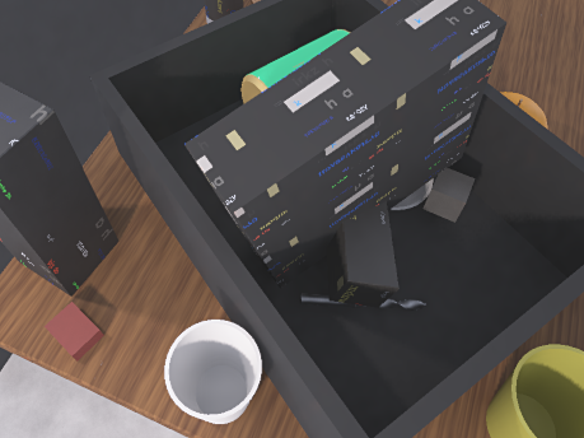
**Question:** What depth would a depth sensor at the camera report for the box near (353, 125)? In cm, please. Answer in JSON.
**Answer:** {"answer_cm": 32.8}

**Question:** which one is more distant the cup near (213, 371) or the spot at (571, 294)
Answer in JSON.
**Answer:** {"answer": "cup near (213, 371)"}

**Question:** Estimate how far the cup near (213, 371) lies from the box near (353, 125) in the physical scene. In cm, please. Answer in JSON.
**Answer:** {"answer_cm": 25.7}

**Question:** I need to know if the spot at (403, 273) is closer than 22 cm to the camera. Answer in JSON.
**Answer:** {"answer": false}

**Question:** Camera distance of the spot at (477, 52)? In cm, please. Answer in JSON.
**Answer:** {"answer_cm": 35.0}

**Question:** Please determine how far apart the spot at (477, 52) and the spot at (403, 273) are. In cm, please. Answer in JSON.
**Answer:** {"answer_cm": 23.5}

